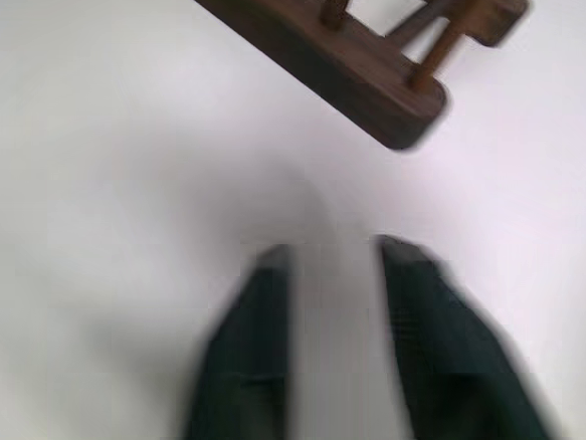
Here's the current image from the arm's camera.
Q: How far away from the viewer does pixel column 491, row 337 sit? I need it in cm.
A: Around 6.5 cm
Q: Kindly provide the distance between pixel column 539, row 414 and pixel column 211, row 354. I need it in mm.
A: Around 52 mm
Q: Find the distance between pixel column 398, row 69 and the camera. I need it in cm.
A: Around 8.7 cm
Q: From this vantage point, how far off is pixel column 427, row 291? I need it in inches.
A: Around 2.8 in
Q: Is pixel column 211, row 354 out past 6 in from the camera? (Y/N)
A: N
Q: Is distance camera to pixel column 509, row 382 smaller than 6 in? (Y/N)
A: Y
